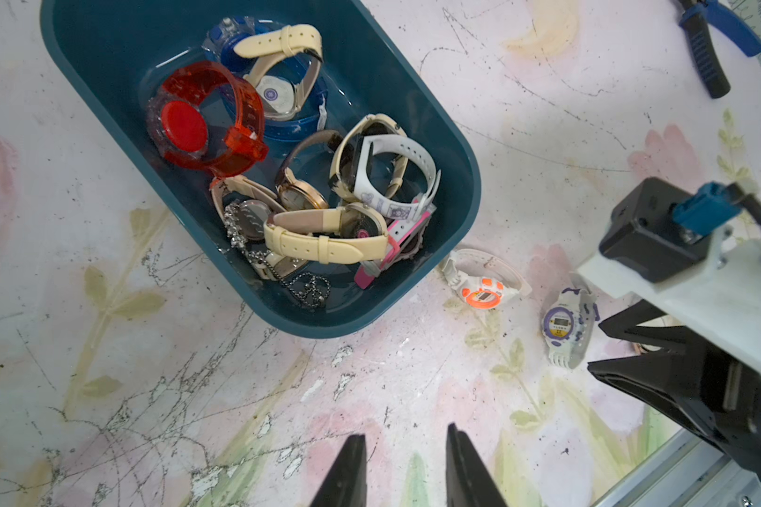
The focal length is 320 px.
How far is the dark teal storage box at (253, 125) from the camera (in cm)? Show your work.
Actual size ≈ 16.4 cm
Endpoints: (161, 198), (379, 26)
Size in the image = √((379 - 161)² + (198 - 26)²) = 278 px
Distance from the camera = focal length · actual size / size in the image = 320 · 16.4 / 278 = 18.9 cm
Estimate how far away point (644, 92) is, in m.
0.361
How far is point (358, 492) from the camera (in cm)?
8.6
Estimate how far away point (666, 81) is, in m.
0.375
